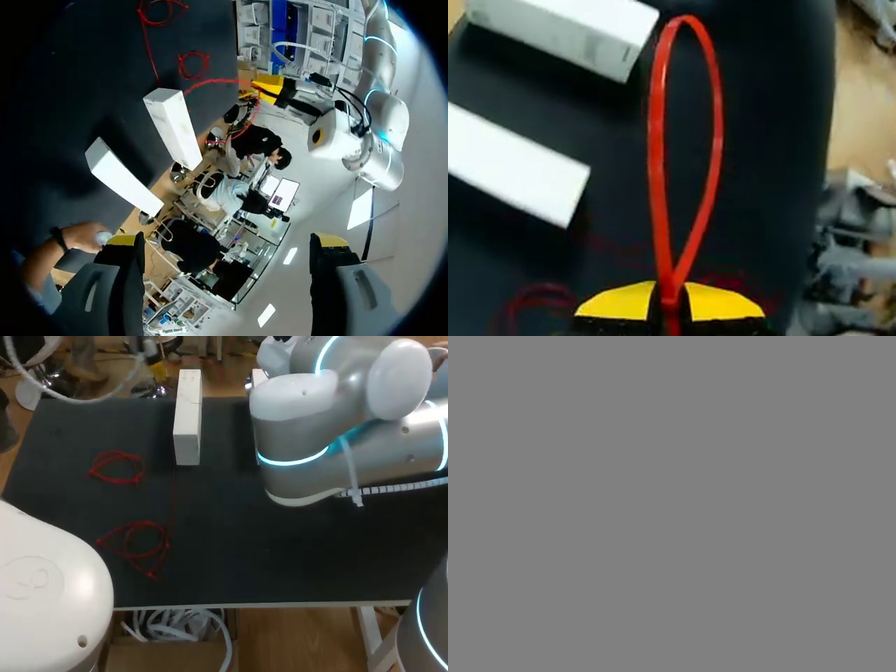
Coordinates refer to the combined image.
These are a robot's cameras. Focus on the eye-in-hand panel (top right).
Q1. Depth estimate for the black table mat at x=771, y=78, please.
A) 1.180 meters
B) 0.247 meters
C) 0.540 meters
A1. C) 0.540 meters

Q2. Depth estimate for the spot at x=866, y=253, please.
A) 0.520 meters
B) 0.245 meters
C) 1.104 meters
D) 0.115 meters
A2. C) 1.104 meters

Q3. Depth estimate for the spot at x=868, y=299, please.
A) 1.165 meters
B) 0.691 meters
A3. A) 1.165 meters

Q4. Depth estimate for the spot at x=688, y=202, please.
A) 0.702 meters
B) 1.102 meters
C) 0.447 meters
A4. C) 0.447 meters

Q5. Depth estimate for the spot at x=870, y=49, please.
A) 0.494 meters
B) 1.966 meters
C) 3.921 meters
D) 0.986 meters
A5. B) 1.966 meters

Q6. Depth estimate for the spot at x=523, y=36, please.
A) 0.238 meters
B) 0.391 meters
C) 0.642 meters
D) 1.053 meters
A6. B) 0.391 meters

